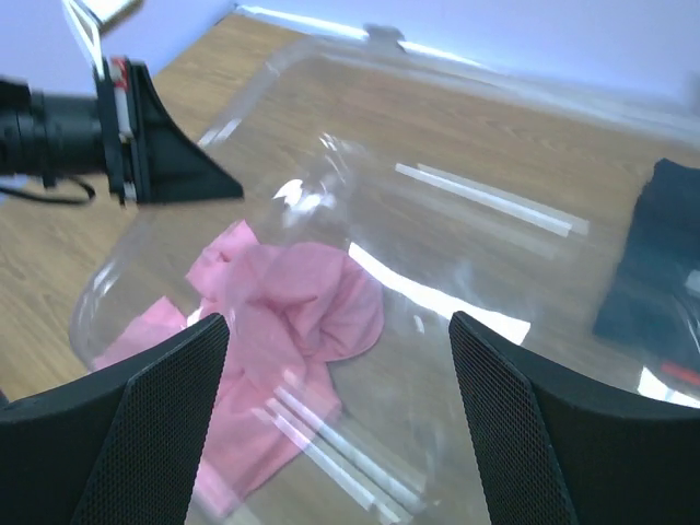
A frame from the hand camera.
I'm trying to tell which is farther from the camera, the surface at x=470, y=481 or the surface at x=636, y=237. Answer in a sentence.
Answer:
Of the surface at x=470, y=481 and the surface at x=636, y=237, the one farther from the camera is the surface at x=636, y=237.
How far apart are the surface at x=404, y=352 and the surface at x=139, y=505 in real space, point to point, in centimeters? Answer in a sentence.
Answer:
The straight-line distance between the surface at x=404, y=352 and the surface at x=139, y=505 is 36.5cm.
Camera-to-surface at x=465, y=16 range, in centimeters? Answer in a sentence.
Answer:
The estimated depth of the surface at x=465, y=16 from the camera is 60.1cm.
